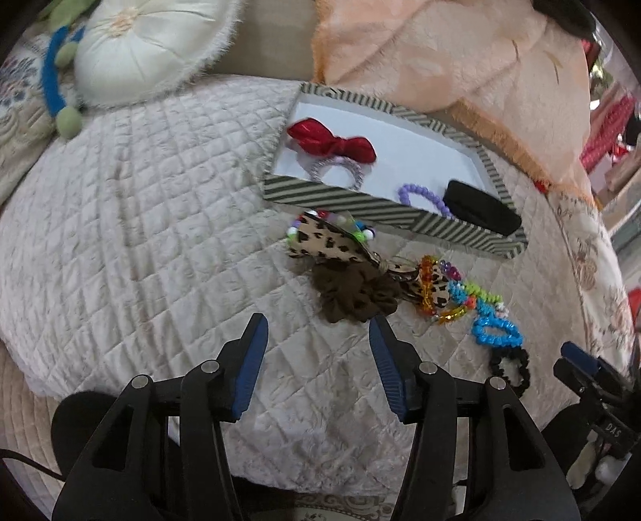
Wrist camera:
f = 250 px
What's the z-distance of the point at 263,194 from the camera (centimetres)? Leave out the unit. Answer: 22.9
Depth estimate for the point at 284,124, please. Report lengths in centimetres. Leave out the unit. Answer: 23.7
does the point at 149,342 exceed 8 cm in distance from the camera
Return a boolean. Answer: true
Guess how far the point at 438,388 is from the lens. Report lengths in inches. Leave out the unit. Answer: 2.5
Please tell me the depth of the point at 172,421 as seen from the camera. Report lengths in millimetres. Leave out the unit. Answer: 125
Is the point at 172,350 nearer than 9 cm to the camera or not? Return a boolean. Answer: false
